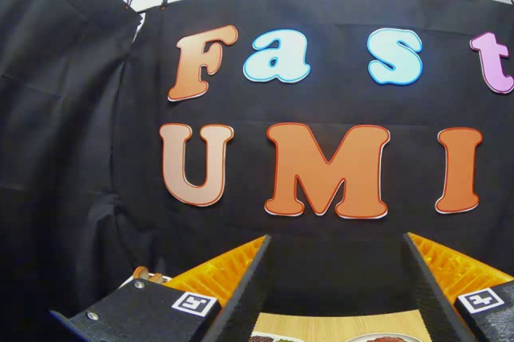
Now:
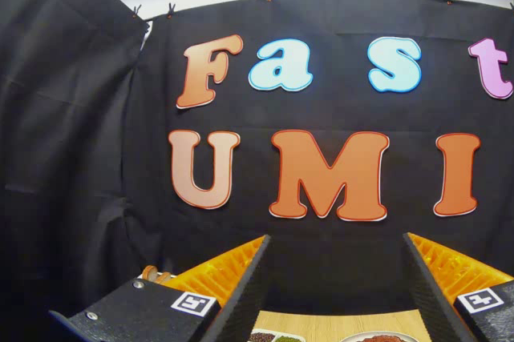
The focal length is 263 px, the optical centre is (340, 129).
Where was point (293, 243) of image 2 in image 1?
[291, 242]
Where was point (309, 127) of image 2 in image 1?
[307, 120]
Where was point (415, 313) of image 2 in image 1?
[416, 313]
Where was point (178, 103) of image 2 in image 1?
[170, 95]
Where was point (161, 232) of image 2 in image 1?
[153, 231]
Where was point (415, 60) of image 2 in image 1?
[416, 52]
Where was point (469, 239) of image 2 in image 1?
[470, 238]
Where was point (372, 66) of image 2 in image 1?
[372, 58]
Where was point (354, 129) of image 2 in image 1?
[354, 122]
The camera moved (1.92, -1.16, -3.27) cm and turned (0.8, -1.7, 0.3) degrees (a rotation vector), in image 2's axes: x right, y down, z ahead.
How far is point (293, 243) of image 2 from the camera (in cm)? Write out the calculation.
Same point in image 1: (291, 242)
Lens distortion: too large to triangulate
Depth by eye ≈ 75.1 cm
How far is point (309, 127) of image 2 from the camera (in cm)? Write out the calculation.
Same point in image 1: (307, 120)
Lens distortion: small
Without the rotation = (307, 120) rotated by (-0.8, 1.7, -0.3) degrees = (315, 124)
Parallax in x = 315 - 309 = 6 px, too small to triangulate
Depth by eye ≈ 81.8 cm
